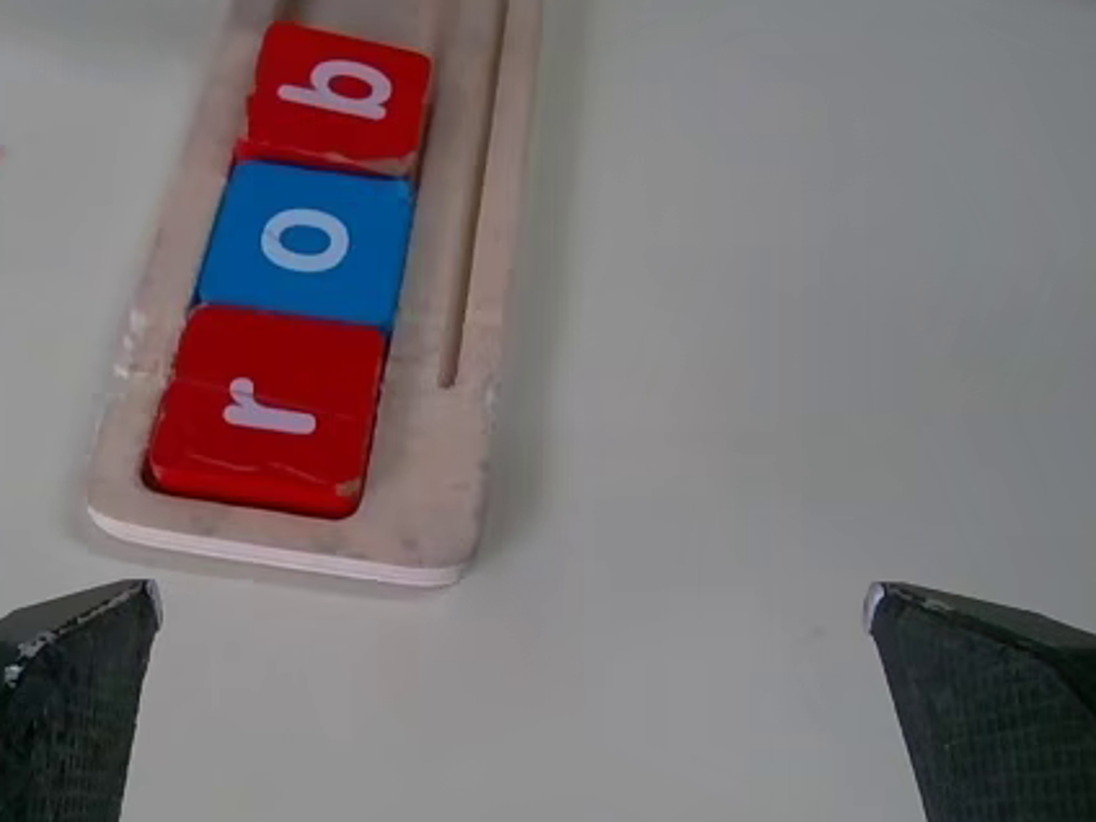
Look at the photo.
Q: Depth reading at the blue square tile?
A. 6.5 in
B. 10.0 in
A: A.
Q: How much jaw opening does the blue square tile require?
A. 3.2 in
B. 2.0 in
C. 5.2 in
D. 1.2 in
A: D.
